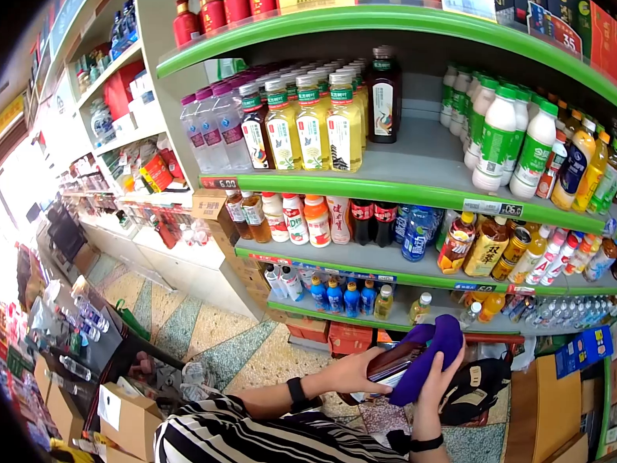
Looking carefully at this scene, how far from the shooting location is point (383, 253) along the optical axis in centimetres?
67.6

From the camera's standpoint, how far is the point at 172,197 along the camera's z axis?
3.364ft

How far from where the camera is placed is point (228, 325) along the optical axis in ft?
5.020

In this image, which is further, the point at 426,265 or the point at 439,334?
the point at 426,265

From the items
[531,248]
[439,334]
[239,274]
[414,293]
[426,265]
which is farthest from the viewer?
[239,274]

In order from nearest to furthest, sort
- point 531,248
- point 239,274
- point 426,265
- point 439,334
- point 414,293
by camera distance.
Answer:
point 439,334
point 531,248
point 426,265
point 414,293
point 239,274

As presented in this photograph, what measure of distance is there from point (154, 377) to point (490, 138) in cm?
207.2

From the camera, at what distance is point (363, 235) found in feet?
2.253

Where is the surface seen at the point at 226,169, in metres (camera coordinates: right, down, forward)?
(-0.204, -0.150, 0.557)

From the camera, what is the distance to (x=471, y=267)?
536 mm

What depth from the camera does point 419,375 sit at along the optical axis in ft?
1.051

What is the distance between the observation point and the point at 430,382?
31.1 centimetres

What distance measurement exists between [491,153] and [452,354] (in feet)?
1.206

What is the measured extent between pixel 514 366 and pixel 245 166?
1.485 meters

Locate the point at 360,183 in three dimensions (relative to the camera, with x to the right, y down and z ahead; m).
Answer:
(0.105, -0.098, 0.481)

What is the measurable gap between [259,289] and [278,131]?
1003mm

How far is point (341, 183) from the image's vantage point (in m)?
0.497

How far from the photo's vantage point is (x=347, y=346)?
1.077 meters

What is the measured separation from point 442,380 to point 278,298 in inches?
31.40

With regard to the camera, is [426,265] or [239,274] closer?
[426,265]

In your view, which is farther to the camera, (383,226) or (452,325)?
(383,226)

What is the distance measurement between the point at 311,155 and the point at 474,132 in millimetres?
345

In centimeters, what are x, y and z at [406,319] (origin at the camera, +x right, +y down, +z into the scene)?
(37.8, 34.7, 84.4)
